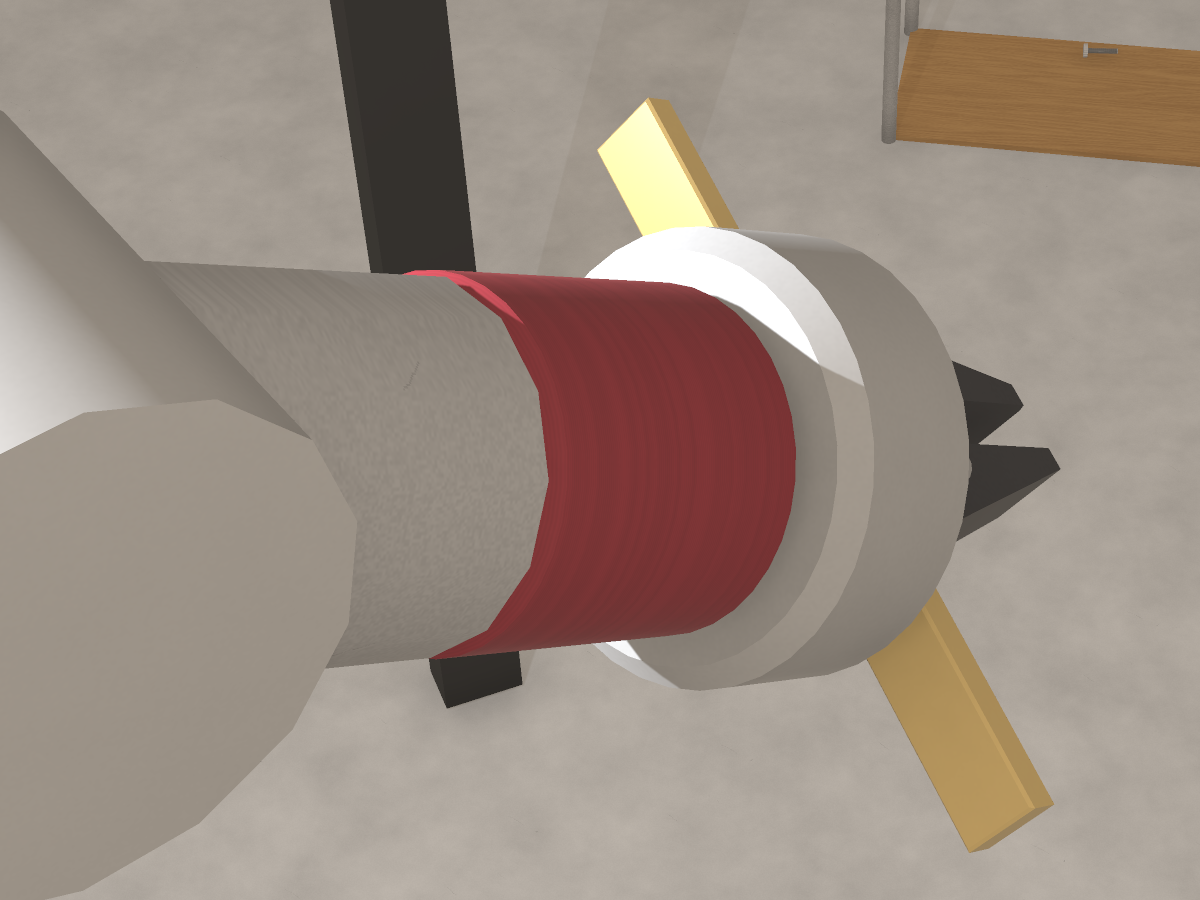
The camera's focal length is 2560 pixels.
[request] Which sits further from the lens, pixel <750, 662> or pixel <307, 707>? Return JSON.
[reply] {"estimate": "pixel <307, 707>"}
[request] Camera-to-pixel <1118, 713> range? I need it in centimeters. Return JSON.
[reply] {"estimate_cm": 174.7}
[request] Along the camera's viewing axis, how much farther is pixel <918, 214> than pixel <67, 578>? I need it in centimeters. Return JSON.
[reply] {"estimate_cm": 188.5}
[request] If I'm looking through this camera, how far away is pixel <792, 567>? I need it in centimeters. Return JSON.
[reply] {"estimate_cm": 35.1}
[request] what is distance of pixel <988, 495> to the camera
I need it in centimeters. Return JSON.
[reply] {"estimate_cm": 39.7}
